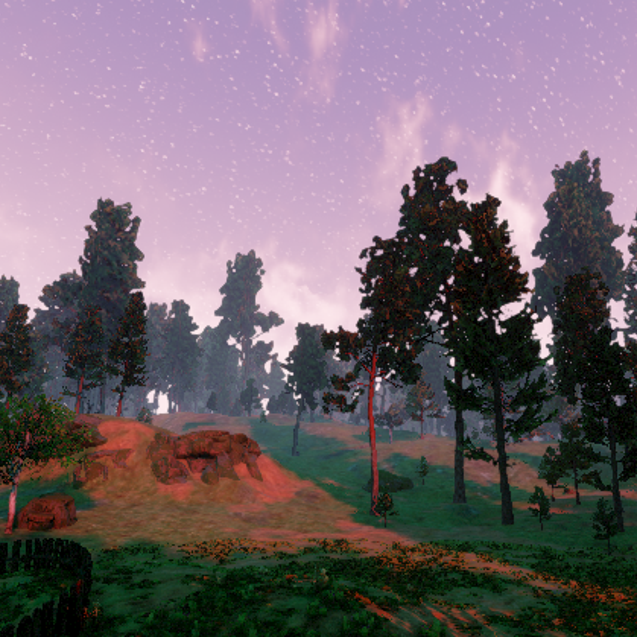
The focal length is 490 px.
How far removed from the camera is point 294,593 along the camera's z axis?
41.0ft

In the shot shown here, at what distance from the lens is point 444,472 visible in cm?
6680

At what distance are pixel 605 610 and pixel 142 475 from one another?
153 feet

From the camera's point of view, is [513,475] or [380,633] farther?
[513,475]

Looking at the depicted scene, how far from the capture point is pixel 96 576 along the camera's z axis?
15.9 m

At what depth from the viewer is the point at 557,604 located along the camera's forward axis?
1618 cm

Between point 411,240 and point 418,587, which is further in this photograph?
point 411,240

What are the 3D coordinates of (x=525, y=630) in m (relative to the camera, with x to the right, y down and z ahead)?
(6.21, 9.39, 13.01)

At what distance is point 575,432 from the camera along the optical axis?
4815 centimetres

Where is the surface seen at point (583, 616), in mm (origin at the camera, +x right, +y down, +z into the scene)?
(8864, 9995, 14339)

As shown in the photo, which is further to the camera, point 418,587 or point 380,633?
point 418,587

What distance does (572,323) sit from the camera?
45.7 m

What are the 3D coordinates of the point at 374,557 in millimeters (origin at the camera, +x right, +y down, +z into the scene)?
(3476, 14728, 28148)

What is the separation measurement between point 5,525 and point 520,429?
4235cm

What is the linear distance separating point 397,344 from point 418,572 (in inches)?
1174

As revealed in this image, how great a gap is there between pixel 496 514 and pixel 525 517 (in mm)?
3587

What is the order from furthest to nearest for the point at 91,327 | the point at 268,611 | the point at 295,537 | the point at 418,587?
1. the point at 91,327
2. the point at 295,537
3. the point at 418,587
4. the point at 268,611

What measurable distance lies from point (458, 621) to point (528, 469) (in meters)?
61.3

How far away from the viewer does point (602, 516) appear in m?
29.7

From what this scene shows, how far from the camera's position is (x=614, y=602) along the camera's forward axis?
15.8m

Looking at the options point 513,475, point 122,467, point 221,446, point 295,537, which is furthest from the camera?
point 513,475

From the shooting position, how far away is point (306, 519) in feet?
142

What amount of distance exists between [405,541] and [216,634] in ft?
92.1
